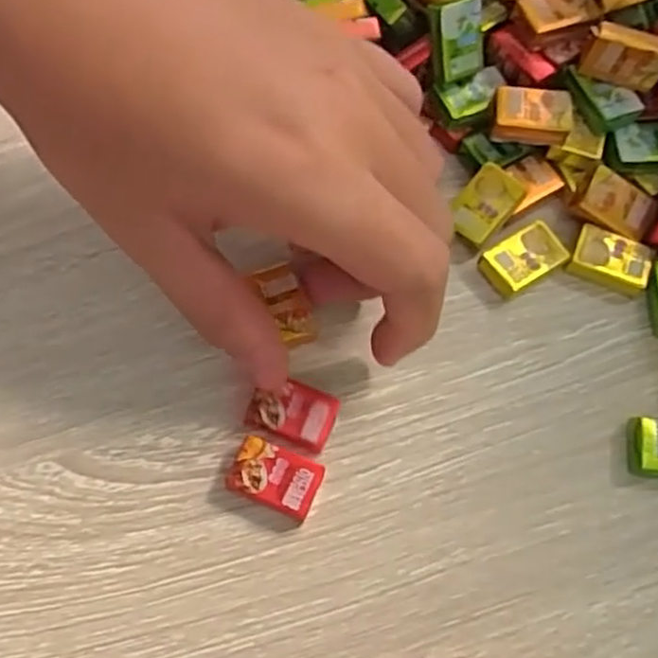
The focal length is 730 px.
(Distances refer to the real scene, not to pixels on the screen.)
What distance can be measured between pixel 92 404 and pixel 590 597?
6.22 inches

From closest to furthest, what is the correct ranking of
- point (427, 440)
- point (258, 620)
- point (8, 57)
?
point (8, 57)
point (258, 620)
point (427, 440)

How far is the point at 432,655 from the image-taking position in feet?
0.665

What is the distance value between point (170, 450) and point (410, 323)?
8.2 cm

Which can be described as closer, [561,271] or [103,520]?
[103,520]

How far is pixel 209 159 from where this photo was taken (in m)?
0.171

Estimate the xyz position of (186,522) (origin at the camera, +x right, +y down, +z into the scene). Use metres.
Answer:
(-0.042, 0.056, 0.211)

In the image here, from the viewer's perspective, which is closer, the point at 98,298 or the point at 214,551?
the point at 214,551

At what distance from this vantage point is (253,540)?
21.1 cm

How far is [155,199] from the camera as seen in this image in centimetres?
18.0

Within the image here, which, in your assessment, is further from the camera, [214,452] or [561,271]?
[561,271]

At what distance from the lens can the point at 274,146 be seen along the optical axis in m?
0.172

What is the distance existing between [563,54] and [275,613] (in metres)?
0.211

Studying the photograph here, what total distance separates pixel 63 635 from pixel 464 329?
152mm

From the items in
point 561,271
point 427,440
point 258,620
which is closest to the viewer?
point 258,620

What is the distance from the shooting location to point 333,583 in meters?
0.208

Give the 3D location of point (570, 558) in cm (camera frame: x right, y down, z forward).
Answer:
(7.0, 6.7, 21.7)

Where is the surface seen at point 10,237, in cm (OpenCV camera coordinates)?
(-10.8, -3.1, 24.5)

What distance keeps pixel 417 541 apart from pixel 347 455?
3.2 cm

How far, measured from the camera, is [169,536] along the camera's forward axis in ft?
0.685

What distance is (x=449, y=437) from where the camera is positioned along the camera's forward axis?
0.229m

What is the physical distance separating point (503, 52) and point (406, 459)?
5.79 inches

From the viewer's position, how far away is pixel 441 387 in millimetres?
235
